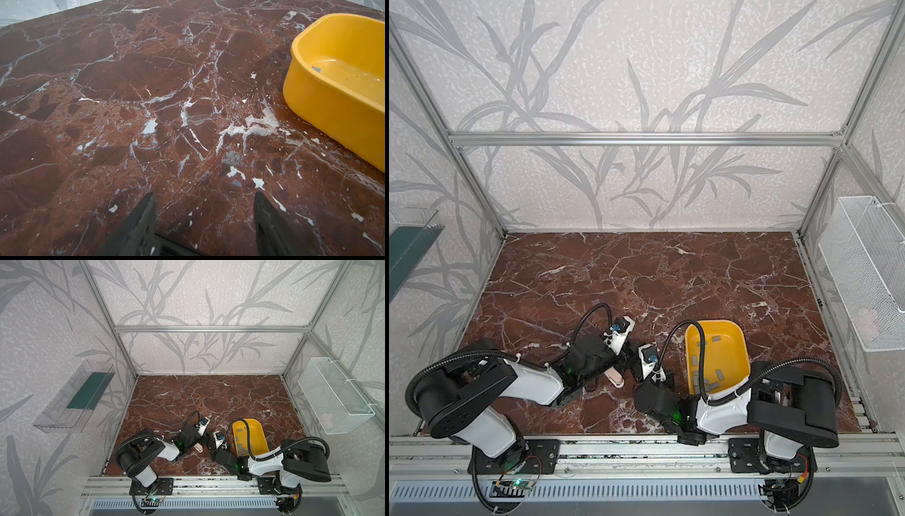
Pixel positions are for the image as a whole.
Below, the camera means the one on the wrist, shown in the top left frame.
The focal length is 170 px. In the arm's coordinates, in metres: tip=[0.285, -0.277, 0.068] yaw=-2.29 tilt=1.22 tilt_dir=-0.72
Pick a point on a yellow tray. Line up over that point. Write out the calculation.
Yellow tray: at (358, 121)
Going straight down, the gripper lands at: (203, 226)
Gap right in the picture ≈ 0.134 m
Gap up in the picture ≈ 0.062 m
Picture right, in the arm's axes = (cos(yaw), sin(yaw)) = (cos(-2.29), sin(-2.29)) = (-0.659, -0.752)
Picture up, in the arm's axes = (-sin(yaw), cos(yaw)) = (0.752, -0.659)
Move = gap right × picture right + gap up × picture up = 0.134 × (-0.659, -0.752) + 0.062 × (0.752, -0.659) = (-0.042, -0.142) m
Goal = tip + move = (0.285, -0.277) + (-0.042, -0.142) = (0.243, -0.419) m
Distance to move = √((-0.042)² + (-0.142)²) = 0.148 m
Lined up before the move (within 0.02 m)? 0.148 ≥ 0.02, so no
